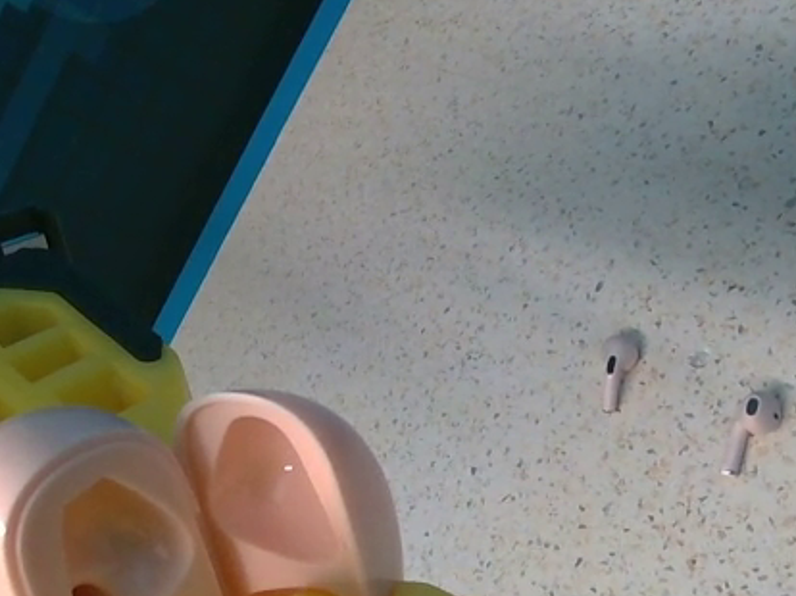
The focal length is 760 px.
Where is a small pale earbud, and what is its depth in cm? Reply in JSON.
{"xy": [760, 414], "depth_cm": 26.2}
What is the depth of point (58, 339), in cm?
11.9
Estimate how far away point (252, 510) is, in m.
0.092
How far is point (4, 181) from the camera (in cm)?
63.5
